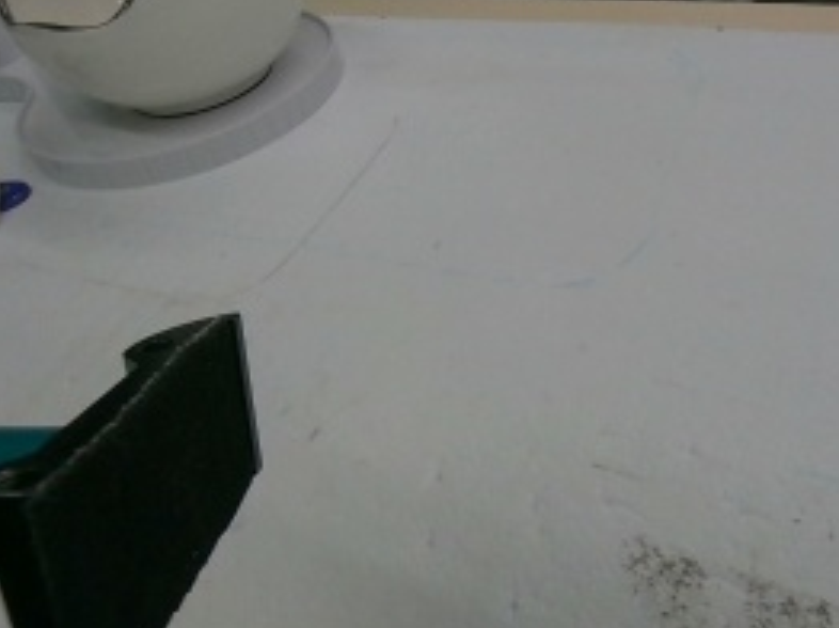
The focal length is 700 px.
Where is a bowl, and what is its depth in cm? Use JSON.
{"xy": [148, 14], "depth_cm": 27.8}
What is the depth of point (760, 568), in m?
0.166
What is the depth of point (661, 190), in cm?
27.1
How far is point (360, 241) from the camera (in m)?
0.271
